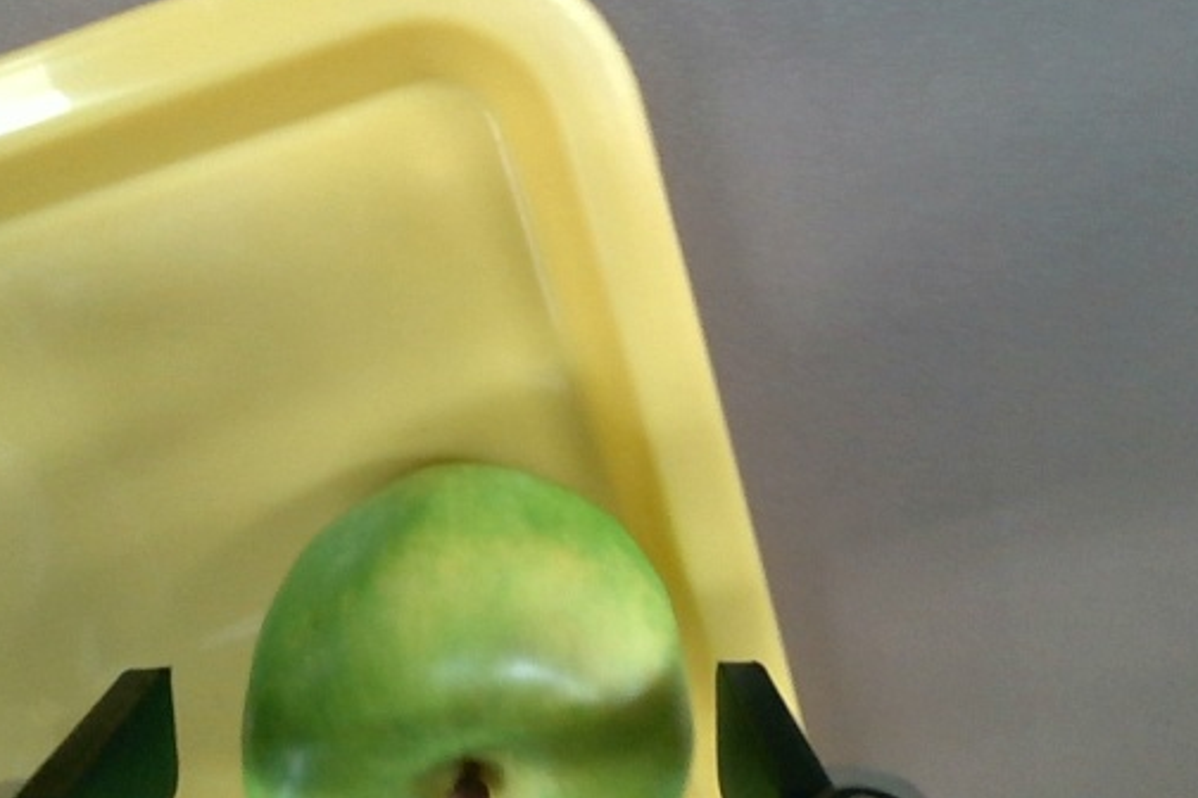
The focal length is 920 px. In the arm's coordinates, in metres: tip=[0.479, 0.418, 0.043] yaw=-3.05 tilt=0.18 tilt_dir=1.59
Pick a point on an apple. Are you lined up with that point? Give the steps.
Apple: pixel (467, 689)
Going straight down, the gripper lands at: (446, 682)
Error right in the image: about 0.006 m
Error up in the image: about 0.018 m
Image right, in the arm's axes = (cos(yaw), sin(yaw)) = (cos(-3.05), sin(-3.05)) = (-0.996, -0.091)
Image up, in the arm's axes = (-sin(yaw), cos(yaw)) = (0.091, -0.996)
Move = error right * image right + error up * image up = 0.006 * (-0.996, -0.091) + 0.018 * (0.091, -0.996) = (-0.004, -0.018) m
Target = tip + move = (0.479, 0.418) + (-0.004, -0.018) = (0.475, 0.400) m
Distance to move = sqrt((-0.004)^2 + (-0.018)^2) = 0.018 m
Lined up (within 0.02 m)? 0.018 < 0.02, so yes
